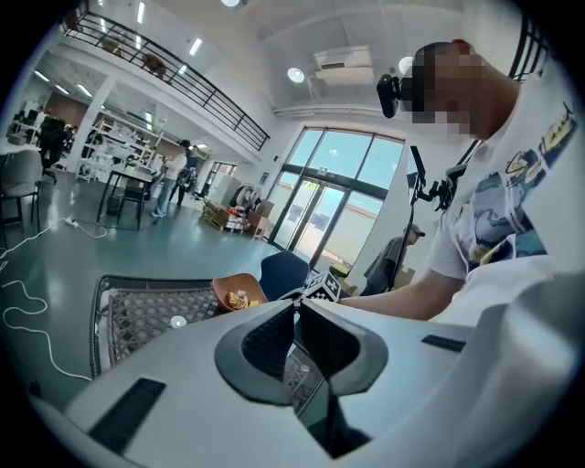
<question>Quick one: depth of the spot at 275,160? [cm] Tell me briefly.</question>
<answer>The distance between the lens and the spot at 275,160 is 430.5 centimeters.</answer>
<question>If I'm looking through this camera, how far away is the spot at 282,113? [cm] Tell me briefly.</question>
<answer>From where the picture was taken, the spot at 282,113 is about 413.0 centimeters away.</answer>
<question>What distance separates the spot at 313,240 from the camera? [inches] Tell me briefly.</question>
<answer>The distance between the lens and the spot at 313,240 is 152.2 inches.</answer>
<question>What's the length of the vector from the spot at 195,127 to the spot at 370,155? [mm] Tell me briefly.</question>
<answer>Between the spot at 195,127 and the spot at 370,155, the distance is 5057 millimeters.</answer>
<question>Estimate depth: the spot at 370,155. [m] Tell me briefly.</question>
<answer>The estimated depth of the spot at 370,155 from the camera is 3.318 meters.</answer>
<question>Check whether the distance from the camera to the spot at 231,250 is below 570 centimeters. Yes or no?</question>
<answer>yes</answer>
